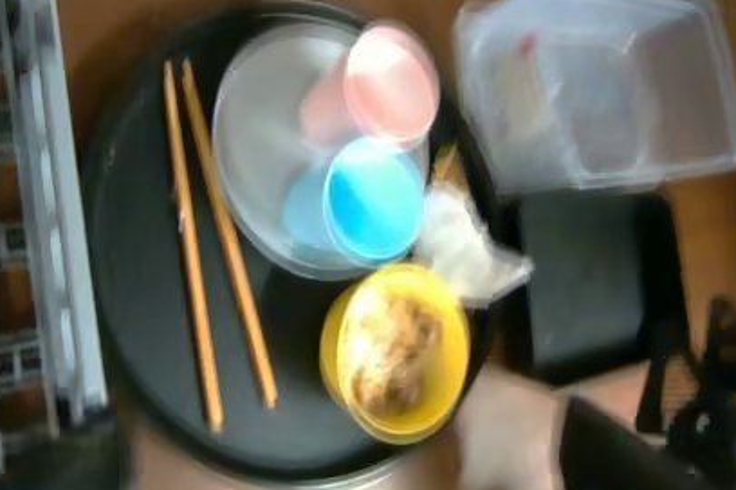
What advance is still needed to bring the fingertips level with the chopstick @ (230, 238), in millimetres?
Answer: It's 288 millimetres.
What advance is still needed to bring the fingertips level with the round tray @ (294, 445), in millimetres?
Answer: It's 233 millimetres.
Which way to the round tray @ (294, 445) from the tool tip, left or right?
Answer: Left, judging by the image.
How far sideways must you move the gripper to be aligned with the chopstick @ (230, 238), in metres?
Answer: Just about 0.082 metres left.
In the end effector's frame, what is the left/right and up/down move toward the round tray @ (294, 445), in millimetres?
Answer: The gripper should go 39 millimetres left and 254 millimetres down.
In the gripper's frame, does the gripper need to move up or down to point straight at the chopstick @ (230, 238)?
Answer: To aim directly at the chopstick @ (230, 238), the end effector must shift, in its own frame, down.
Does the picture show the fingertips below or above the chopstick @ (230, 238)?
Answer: In the picture, the fingertips are below the chopstick @ (230, 238).
